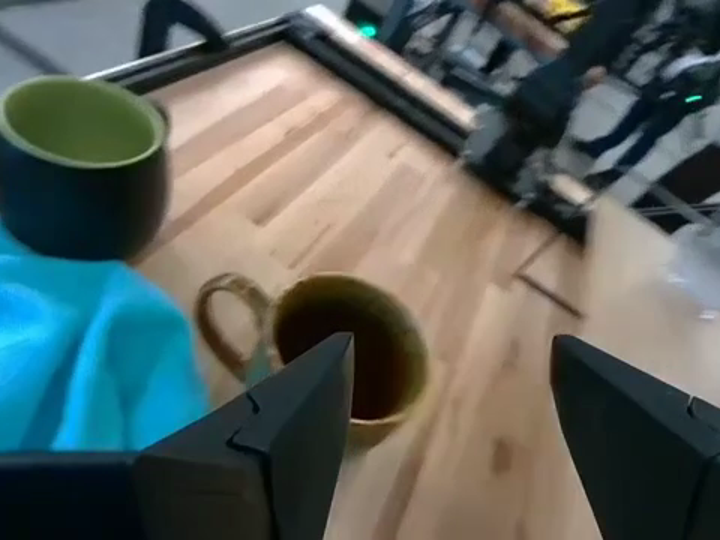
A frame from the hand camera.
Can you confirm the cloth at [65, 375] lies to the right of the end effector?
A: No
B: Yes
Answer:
A
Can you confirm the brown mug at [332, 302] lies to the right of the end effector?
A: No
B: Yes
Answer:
A
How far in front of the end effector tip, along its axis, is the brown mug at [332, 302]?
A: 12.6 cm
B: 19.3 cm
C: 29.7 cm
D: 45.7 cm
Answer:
B
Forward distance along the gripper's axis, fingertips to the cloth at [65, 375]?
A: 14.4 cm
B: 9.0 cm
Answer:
A
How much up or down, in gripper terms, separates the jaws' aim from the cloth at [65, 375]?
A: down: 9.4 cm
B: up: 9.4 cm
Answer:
A
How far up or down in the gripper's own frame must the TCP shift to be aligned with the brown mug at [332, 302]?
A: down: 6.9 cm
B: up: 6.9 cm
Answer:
A
